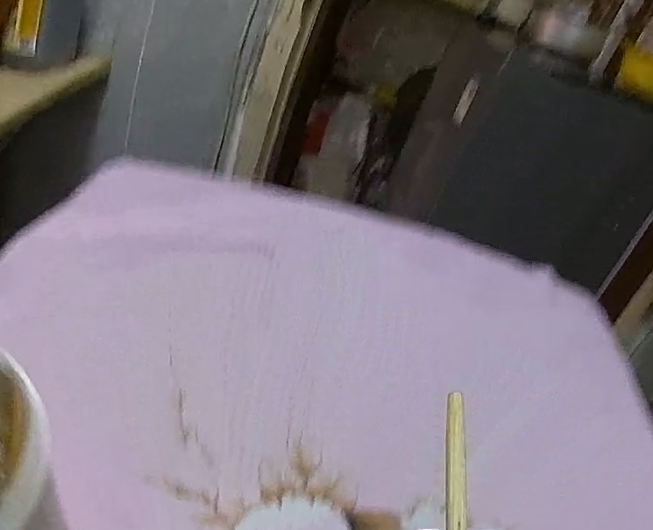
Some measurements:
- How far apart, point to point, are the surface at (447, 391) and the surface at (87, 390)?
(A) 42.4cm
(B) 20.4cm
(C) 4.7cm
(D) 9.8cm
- (B)
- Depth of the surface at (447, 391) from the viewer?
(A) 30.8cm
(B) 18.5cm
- (A)
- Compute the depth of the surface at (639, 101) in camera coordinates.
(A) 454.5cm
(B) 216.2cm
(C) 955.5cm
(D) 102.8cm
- (D)
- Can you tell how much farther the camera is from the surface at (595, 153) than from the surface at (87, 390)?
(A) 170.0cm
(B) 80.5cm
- (B)
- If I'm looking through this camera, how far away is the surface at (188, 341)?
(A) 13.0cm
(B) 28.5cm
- (B)
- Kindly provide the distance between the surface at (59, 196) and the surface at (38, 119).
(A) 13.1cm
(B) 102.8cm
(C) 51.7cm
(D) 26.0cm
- (A)
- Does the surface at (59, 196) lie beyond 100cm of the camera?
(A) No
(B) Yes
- (A)
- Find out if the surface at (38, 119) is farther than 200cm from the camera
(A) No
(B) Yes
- (A)
